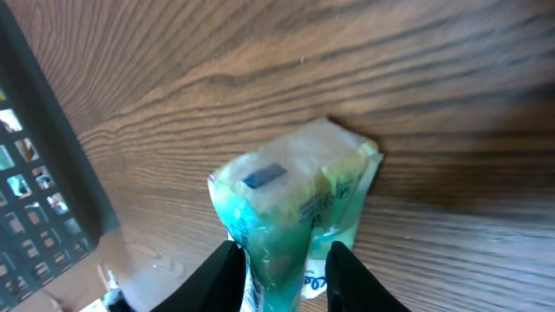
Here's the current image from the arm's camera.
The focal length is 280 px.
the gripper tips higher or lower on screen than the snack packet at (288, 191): Lower.
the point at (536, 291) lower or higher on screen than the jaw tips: Lower.
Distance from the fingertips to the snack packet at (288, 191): 3 cm.
